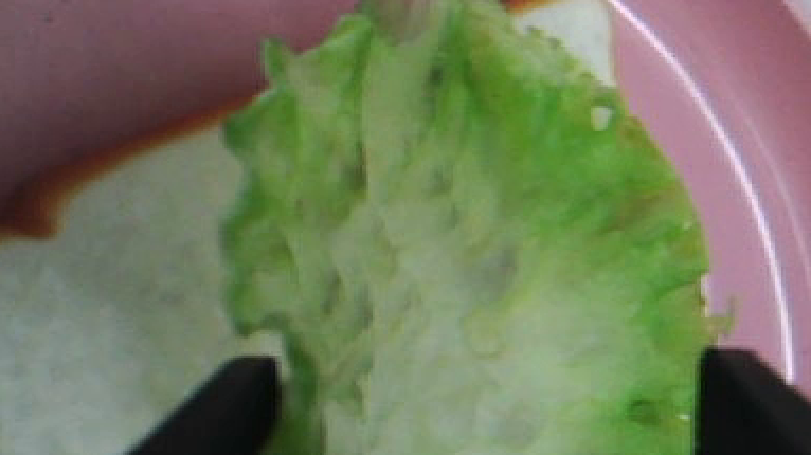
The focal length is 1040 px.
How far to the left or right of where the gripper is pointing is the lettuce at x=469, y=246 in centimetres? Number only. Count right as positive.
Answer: -0.2
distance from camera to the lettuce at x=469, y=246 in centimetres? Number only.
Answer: 15.9
